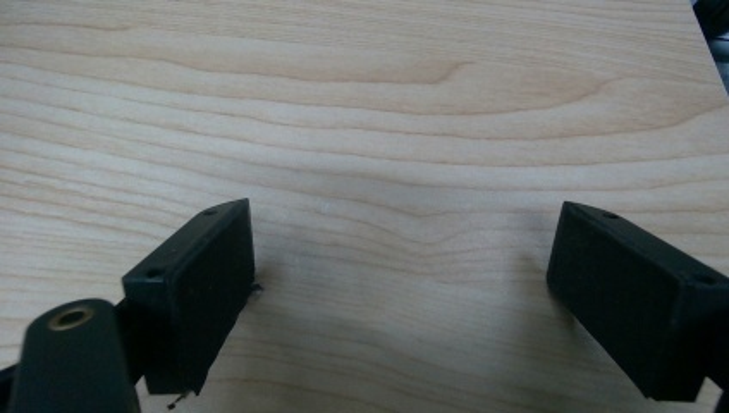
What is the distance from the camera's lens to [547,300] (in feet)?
0.331

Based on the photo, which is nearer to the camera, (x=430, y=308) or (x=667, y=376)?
(x=667, y=376)

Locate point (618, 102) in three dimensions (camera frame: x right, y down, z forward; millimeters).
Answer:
(91, -37, 133)

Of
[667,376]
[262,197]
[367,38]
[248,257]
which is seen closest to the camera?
[667,376]

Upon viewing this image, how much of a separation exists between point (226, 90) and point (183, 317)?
0.318ft

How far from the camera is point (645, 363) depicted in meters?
0.065

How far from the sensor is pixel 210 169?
0.120 meters

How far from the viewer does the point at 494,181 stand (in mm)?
118

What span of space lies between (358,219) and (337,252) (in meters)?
0.012

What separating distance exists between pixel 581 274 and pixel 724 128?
0.100 metres

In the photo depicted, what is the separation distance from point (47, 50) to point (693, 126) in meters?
0.241

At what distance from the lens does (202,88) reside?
0.136 metres

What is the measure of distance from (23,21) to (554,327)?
0.225 m

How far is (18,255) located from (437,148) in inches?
5.08

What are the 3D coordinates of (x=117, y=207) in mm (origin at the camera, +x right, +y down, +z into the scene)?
(-75, 0, 114)

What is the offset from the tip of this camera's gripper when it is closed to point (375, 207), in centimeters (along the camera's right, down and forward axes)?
(-0.5, -0.6, 0.1)

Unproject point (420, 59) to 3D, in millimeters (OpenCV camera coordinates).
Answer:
(22, -56, 142)

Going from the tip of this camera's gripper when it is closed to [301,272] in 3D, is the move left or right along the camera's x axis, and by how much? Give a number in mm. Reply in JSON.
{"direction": "left", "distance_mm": 26}

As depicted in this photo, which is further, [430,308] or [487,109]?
[487,109]

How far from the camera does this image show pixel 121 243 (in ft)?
0.355

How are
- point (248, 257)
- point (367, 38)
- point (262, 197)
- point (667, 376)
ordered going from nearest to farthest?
1. point (667, 376)
2. point (248, 257)
3. point (262, 197)
4. point (367, 38)

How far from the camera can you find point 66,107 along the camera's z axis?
5.20 inches

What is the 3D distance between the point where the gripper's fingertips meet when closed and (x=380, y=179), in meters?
0.016

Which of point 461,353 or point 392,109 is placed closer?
point 461,353

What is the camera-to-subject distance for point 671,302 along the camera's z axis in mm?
60

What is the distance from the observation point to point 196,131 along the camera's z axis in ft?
0.417

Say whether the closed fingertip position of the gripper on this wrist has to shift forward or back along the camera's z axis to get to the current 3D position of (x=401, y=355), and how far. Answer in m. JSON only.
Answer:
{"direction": "back", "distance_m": 0.018}
